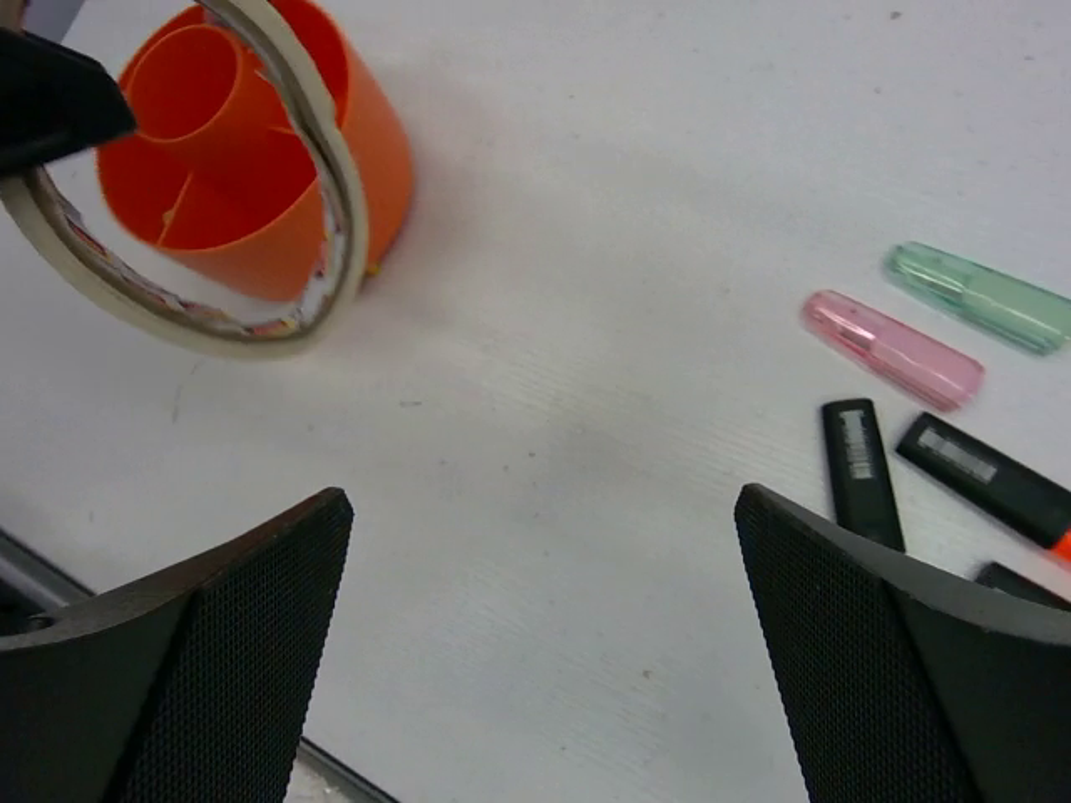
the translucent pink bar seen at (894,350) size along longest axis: 0.086 m
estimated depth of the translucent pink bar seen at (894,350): 0.310 m
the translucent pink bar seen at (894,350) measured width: 0.025 m
